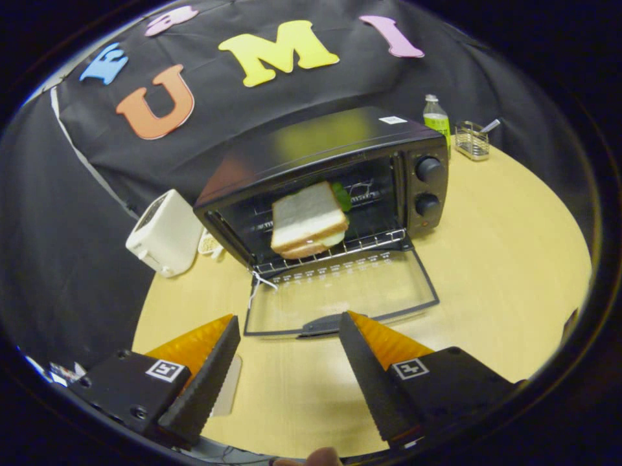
> Compare the surface at (208, 121) with the black toaster oven at (324, 169): which one is closer to the camera? Answer in a sentence.
From the camera's viewpoint, the closer of the surface at (208, 121) and the black toaster oven at (324, 169) is the black toaster oven at (324, 169).
> Tell me the distance from the camera to the white toaster at (164, 233). In cm, please. Roughly is fine. Answer in a sentence.
Looking through the camera, the white toaster at (164, 233) is about 39 centimeters away.
> please estimate depth for the green bottle at (437, 120)
In cm, please. Roughly is fine. Answer in a sentence.
Seen from the camera, the green bottle at (437, 120) lies at a depth of 33 centimeters.
> Depth reading at the surface at (428, 189) in cm? Roughly is fine. Answer in a sentence.
Looking through the camera, the surface at (428, 189) is about 24 centimeters away.
> What's the depth to the surface at (129, 187) in cm? Roughly is fine. Answer in a sentence.
The surface at (129, 187) lies at roughly 59 centimeters from the camera.
> Are the camera and the surface at (138, 336) less than 20 centimeters apart? Return a boolean.
false
> Estimate how far from the lens the surface at (264, 292) is. In cm, please. Roughly is fine. Answer in a sentence.
The surface at (264, 292) is at a depth of 34 centimeters.
